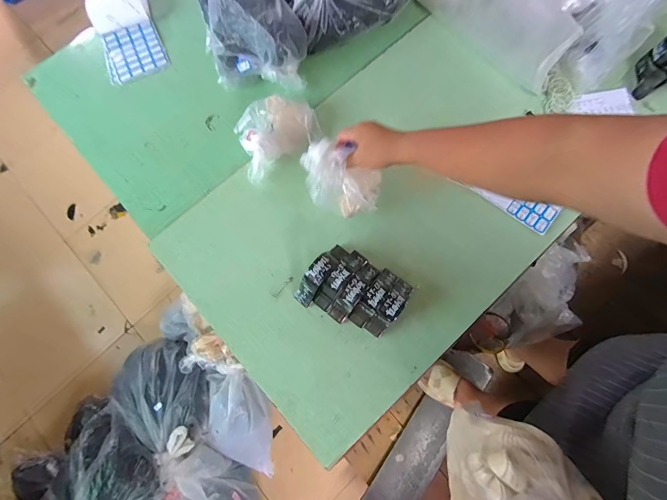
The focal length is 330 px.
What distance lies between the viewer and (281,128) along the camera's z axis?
654mm

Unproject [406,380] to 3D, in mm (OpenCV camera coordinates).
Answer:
(125, 224, 573)

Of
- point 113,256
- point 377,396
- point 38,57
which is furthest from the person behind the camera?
point 38,57

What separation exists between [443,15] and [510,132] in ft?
1.79

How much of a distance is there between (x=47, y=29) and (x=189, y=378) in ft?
5.96

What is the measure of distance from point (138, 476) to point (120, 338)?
22.45 inches

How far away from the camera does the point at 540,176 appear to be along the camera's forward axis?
358mm

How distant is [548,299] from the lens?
2.640 feet

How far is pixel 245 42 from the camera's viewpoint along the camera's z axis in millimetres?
641

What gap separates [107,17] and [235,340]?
2.503 feet

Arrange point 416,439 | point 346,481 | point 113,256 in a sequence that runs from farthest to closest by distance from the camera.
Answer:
point 113,256, point 346,481, point 416,439

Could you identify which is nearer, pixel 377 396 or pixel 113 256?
pixel 377 396

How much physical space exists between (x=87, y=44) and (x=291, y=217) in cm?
64.8

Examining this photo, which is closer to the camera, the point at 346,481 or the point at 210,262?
the point at 210,262

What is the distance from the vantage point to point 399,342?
594mm

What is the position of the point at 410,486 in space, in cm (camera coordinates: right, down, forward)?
(24.0, 73.6, 103.6)

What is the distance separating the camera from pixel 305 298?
0.59 metres

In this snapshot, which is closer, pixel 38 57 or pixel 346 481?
pixel 346 481

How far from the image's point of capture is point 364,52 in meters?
0.76

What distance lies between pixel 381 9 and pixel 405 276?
53.7cm

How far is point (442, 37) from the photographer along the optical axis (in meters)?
0.74

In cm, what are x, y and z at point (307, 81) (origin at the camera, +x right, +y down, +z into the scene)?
(-5.4, -35.8, 71.0)

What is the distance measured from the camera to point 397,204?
660 mm
